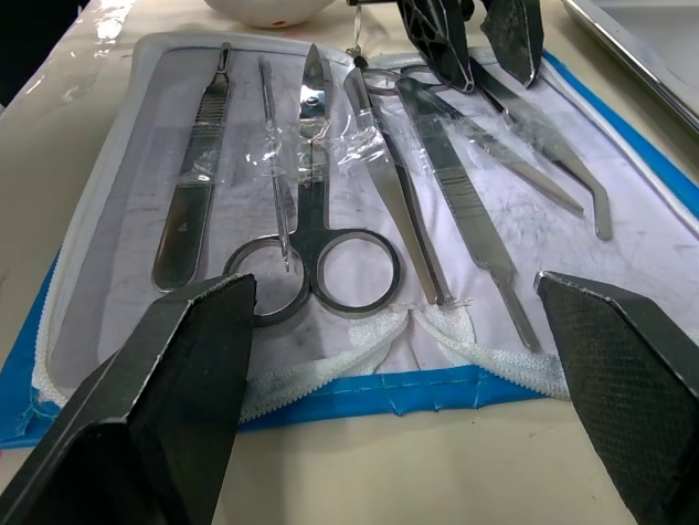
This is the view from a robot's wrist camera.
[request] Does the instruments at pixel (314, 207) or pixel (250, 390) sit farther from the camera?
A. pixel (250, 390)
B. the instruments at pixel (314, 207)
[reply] B
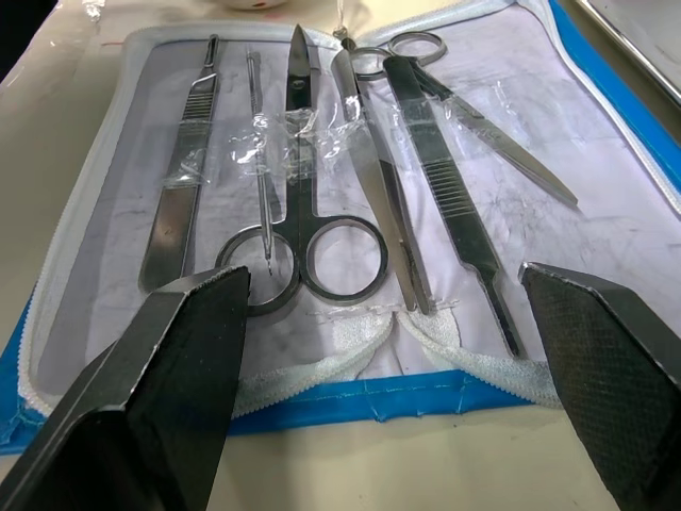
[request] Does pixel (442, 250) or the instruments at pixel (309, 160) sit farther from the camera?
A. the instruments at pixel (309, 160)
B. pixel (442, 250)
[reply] A
